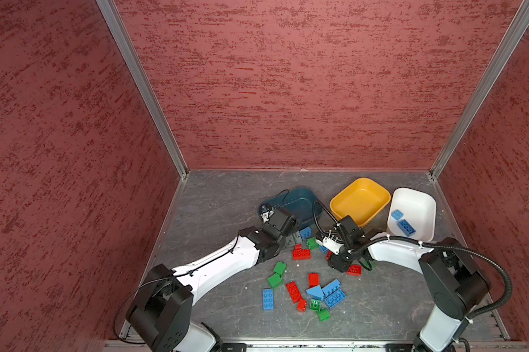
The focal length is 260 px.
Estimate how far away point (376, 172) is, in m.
1.24
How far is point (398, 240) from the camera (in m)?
0.61
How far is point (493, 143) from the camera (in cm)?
91.0
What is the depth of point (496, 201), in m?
0.90
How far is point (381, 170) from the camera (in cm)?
126.7
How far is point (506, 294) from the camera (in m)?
0.45
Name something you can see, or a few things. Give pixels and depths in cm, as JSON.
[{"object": "blue lego near white bin", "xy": [403, 224], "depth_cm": 102.9}, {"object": "red lego", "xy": [355, 270], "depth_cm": 91.7}, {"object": "blue lego near teal bin", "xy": [306, 233], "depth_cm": 100.3}, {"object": "green lego near teal bin", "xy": [311, 244], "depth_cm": 97.4}, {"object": "small blue lego", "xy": [396, 214], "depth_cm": 106.2}, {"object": "red lego flat near bin", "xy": [299, 253], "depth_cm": 95.5}]
